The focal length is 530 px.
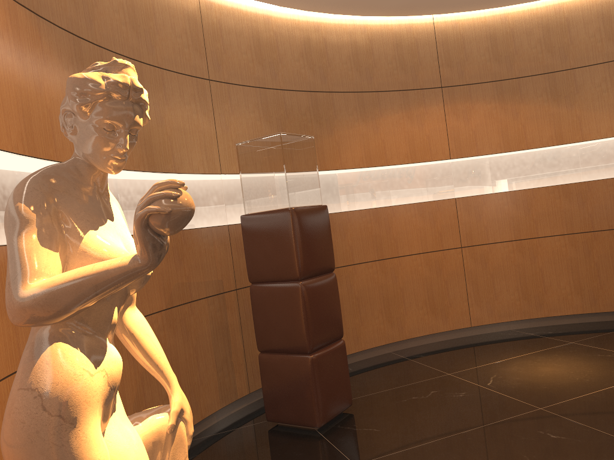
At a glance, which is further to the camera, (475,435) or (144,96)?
(475,435)

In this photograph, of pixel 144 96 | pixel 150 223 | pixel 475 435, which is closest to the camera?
pixel 150 223

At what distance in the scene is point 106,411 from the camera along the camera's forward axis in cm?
122

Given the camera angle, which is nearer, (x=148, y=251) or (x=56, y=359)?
(x=148, y=251)

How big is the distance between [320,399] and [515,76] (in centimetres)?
394

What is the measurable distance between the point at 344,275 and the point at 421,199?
3.80 feet

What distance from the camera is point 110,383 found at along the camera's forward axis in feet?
3.98

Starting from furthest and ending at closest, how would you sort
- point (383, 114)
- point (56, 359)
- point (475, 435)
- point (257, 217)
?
point (383, 114) → point (257, 217) → point (475, 435) → point (56, 359)

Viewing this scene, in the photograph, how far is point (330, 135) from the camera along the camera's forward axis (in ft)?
16.5

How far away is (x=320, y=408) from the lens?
3.50 metres

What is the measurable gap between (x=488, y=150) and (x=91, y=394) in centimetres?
510

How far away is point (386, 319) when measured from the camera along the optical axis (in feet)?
17.2

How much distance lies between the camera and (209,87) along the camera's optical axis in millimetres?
4168

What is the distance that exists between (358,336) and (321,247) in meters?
1.71

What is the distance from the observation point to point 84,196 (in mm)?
1257

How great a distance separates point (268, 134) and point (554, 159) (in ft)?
9.86

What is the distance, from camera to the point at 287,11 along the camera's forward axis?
191 inches

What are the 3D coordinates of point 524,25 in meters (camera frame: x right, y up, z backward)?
(2.24, 2.10, -5.46)

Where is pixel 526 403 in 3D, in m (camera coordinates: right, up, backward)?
(1.47, -1.16, -3.56)

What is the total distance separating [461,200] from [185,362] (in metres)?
3.28

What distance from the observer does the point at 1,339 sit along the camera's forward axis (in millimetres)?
2069

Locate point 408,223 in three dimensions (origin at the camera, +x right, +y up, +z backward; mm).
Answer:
(1019, 70, -5365)

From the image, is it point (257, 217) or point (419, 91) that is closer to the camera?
point (257, 217)
